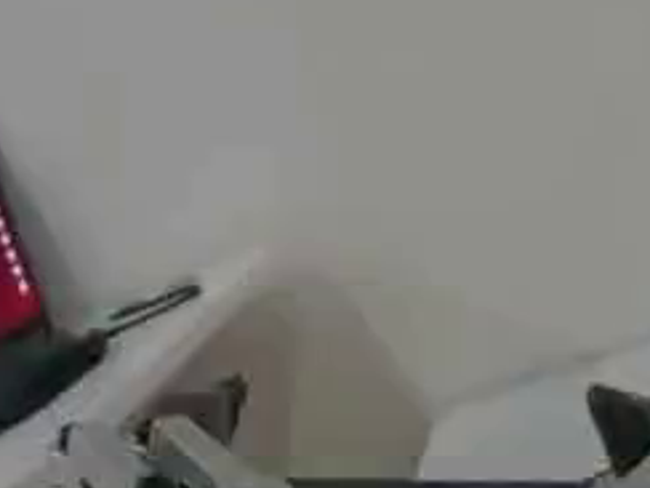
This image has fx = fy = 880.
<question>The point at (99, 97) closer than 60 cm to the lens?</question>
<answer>No.</answer>
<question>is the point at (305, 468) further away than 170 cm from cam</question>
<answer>No.</answer>
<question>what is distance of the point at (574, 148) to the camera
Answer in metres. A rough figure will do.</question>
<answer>0.69 m.</answer>
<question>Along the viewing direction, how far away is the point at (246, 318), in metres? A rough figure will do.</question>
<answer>0.85 m.</answer>
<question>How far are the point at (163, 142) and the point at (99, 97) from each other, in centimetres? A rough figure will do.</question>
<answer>7 cm.</answer>
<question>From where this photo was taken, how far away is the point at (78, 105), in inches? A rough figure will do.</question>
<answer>33 in.</answer>
